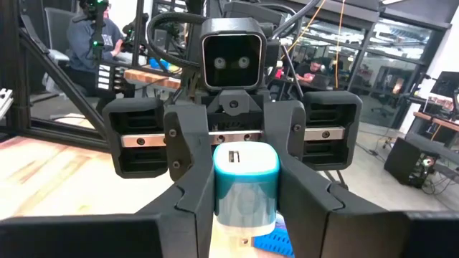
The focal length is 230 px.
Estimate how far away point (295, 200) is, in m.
0.08
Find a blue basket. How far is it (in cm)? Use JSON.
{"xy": [273, 242], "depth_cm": 36.0}
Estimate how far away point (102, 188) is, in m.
0.42
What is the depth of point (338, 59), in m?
4.42
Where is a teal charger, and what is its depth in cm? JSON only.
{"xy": [246, 160], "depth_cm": 9.9}
